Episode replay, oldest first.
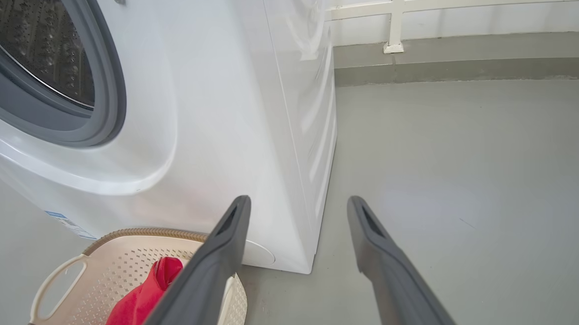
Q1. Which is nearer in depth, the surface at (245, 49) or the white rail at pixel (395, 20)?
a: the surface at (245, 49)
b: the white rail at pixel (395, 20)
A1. a: the surface at (245, 49)

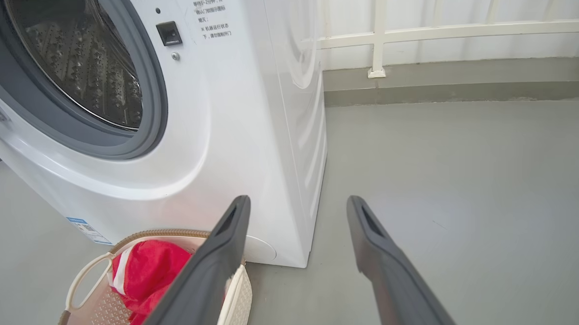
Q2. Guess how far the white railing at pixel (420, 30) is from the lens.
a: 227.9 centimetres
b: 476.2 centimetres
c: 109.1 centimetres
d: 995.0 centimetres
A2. c: 109.1 centimetres

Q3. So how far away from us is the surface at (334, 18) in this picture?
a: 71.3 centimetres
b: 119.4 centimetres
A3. b: 119.4 centimetres

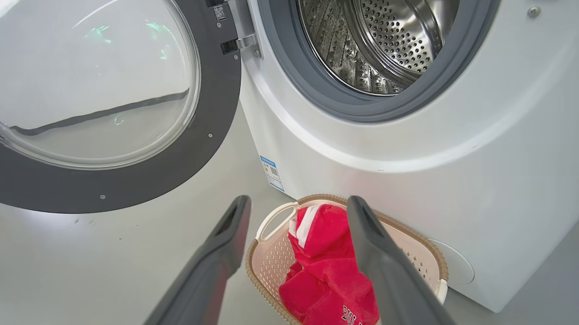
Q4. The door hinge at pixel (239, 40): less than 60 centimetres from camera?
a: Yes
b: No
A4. a: Yes

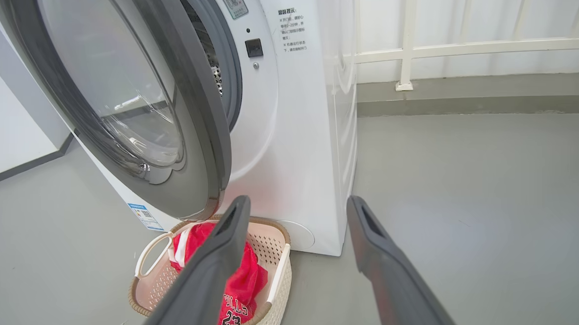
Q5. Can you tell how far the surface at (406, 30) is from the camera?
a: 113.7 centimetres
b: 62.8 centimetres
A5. a: 113.7 centimetres

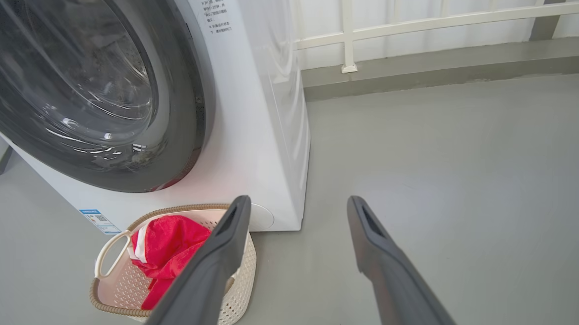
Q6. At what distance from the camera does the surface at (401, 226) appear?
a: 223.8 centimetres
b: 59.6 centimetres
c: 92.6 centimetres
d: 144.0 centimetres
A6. b: 59.6 centimetres

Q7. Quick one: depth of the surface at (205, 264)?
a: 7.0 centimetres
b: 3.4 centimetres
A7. a: 7.0 centimetres

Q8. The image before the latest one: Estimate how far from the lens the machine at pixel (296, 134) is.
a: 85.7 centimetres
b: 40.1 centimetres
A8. b: 40.1 centimetres

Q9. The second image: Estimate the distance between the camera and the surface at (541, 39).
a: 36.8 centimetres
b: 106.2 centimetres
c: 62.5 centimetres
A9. b: 106.2 centimetres

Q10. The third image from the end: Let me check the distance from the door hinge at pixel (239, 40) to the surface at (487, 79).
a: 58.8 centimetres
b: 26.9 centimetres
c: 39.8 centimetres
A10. c: 39.8 centimetres

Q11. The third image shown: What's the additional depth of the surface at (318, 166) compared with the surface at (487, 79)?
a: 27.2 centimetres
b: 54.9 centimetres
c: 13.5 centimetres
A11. a: 27.2 centimetres

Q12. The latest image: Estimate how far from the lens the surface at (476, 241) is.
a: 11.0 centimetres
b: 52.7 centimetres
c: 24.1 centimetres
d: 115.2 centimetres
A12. b: 52.7 centimetres

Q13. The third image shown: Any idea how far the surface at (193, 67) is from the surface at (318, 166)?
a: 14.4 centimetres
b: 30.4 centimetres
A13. b: 30.4 centimetres

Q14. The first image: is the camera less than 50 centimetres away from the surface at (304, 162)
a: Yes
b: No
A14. a: Yes

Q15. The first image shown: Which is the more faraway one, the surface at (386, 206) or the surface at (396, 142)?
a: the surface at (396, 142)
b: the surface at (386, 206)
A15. a: the surface at (396, 142)

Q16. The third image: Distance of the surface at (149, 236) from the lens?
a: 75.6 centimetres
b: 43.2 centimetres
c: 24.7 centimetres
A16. a: 75.6 centimetres

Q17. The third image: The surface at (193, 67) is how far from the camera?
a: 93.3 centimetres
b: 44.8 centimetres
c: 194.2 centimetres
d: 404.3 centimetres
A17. b: 44.8 centimetres

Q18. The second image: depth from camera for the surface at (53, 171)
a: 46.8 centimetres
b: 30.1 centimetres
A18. a: 46.8 centimetres

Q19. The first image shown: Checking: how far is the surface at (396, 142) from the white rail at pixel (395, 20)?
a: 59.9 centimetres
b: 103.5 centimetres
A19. a: 59.9 centimetres

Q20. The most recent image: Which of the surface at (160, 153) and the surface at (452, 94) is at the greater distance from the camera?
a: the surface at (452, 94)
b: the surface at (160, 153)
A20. a: the surface at (452, 94)

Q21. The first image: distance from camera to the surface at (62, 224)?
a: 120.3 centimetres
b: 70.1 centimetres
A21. b: 70.1 centimetres

